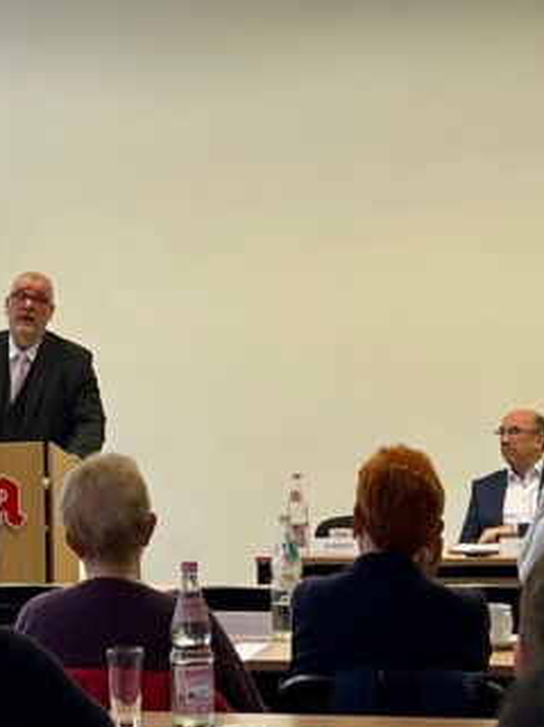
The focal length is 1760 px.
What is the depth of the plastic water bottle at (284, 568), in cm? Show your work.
Edge pixels: (287, 514), (282, 639)
True size ≈ 39.4 cm
Apparent size = √((287 - 282)² + (639 - 514)²) = 125 px
Distance from the camera = focal length · true size / apparent size = 1760 · 39.4 / 125 = 554.8 cm
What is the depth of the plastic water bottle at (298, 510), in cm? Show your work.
Edge pixels: (297, 472), (300, 548)
True size ≈ 34.8 cm
Apparent size = √((300 - 297)² + (548 - 472)²) = 76 px
Distance from the camera = focal length · true size / apparent size = 1760 · 34.8 / 76 = 805.9 cm
